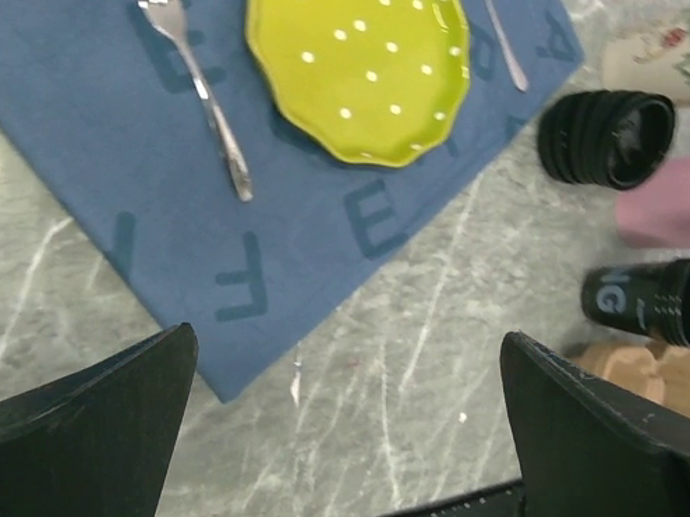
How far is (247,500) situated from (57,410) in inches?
12.98

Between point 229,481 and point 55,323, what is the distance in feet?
0.513

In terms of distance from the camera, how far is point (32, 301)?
310mm

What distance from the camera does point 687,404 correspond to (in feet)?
2.002

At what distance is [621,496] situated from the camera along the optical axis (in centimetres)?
7.6

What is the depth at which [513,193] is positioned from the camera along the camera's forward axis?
525 mm

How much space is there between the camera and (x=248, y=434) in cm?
38.2

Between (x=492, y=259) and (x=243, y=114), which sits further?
(x=492, y=259)

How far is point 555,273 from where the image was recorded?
1.850ft

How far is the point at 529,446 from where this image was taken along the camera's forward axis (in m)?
0.120

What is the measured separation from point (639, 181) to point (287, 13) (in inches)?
13.99

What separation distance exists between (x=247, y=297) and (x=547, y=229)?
33.5cm

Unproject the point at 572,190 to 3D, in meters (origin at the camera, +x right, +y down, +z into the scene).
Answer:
(0.243, -0.073, 0.575)

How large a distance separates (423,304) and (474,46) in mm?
231

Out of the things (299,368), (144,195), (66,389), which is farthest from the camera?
(299,368)

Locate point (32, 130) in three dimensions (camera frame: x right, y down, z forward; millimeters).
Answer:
(-169, -70, 304)

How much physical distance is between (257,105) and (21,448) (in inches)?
12.78

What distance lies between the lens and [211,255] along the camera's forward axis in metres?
0.357

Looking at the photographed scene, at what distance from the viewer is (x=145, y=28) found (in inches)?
13.16

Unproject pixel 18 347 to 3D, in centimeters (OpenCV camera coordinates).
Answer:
(-18.1, 5.0, 30.7)

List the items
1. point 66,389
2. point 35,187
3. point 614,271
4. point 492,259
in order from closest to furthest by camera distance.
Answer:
point 66,389 < point 35,187 < point 492,259 < point 614,271

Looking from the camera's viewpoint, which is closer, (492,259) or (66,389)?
(66,389)

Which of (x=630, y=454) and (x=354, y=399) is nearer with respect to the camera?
(x=630, y=454)
